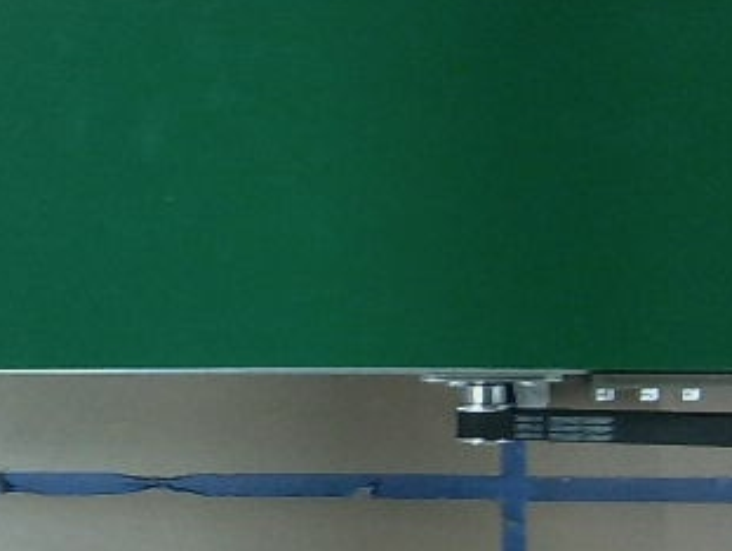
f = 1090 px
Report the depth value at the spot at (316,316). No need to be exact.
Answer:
It's 37 centimetres away.
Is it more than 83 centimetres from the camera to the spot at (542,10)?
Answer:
No.
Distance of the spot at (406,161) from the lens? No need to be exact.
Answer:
Around 38 centimetres.
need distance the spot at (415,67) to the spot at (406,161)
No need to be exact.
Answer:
Best guess: 3 centimetres.
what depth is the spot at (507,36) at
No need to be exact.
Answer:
Roughly 38 centimetres.
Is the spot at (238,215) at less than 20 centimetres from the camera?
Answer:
No.
